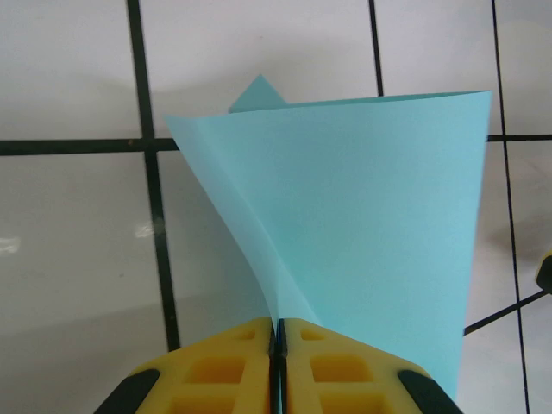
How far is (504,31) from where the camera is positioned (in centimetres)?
20.2

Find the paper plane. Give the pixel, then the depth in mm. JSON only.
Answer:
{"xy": [362, 216], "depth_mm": 144}

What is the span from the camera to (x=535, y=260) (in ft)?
0.70

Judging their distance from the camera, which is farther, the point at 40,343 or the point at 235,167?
the point at 235,167

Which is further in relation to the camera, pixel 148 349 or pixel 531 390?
pixel 531 390

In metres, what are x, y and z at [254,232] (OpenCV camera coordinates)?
(-0.007, 0.008, 0.121)

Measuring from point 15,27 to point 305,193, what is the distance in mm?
98

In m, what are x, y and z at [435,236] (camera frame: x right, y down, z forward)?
(0.079, 0.014, 0.167)

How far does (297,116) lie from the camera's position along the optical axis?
12.7 centimetres

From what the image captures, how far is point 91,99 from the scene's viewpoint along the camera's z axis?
0.311 ft

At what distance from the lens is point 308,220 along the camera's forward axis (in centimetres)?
13.1

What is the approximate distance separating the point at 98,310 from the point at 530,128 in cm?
25.8

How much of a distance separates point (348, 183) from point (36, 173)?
0.11 m

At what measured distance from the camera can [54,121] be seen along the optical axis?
90 mm

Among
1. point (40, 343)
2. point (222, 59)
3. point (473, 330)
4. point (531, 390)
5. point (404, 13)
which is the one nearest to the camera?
point (40, 343)

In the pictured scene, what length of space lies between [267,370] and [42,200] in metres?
0.07

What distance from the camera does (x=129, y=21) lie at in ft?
0.33

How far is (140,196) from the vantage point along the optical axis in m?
0.10
